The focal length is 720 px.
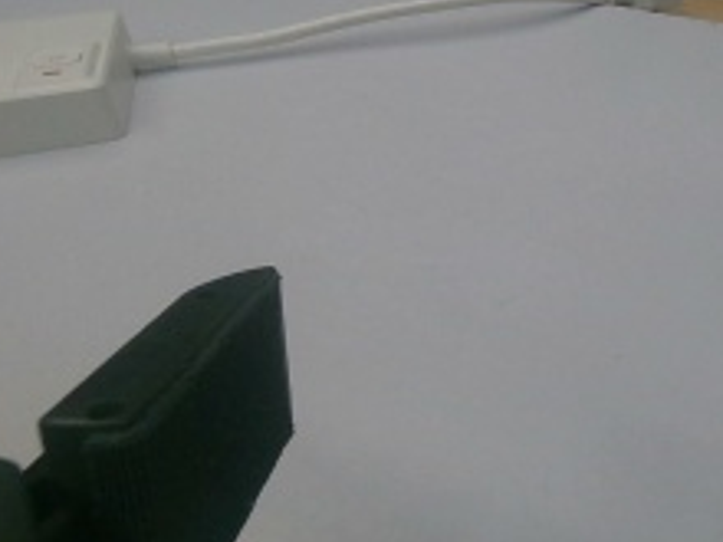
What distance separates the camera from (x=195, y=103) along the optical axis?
1.090 ft

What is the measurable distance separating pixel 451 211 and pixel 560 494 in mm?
115

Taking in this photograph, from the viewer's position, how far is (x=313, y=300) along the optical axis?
0.222 metres

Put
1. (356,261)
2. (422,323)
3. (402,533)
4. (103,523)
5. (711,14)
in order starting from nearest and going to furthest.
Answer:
(103,523), (402,533), (422,323), (356,261), (711,14)

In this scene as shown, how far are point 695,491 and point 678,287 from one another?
0.235 feet

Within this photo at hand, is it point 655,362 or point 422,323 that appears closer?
point 655,362

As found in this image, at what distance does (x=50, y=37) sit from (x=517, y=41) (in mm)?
216

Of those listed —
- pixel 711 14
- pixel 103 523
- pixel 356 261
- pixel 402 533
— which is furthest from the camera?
pixel 711 14

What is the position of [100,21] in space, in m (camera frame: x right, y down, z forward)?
(-0.118, -0.116, 0.352)

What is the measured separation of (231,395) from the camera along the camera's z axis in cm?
8.1

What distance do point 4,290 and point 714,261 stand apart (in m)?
0.224

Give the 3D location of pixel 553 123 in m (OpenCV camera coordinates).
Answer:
(0.080, -0.062, 0.289)

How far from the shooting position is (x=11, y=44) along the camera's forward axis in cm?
34.0

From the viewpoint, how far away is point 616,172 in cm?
25.6

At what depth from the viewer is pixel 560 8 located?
0.386 meters

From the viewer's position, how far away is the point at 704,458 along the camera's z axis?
16.1cm

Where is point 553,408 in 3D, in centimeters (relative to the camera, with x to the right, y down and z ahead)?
(4.9, 3.6, 17.8)

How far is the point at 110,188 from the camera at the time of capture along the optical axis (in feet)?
0.933

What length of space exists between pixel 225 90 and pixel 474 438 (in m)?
0.224

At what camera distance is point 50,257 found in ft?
0.834

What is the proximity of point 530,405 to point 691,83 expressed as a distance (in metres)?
0.203

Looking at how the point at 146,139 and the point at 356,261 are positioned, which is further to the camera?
the point at 146,139

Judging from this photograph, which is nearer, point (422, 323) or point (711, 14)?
point (422, 323)
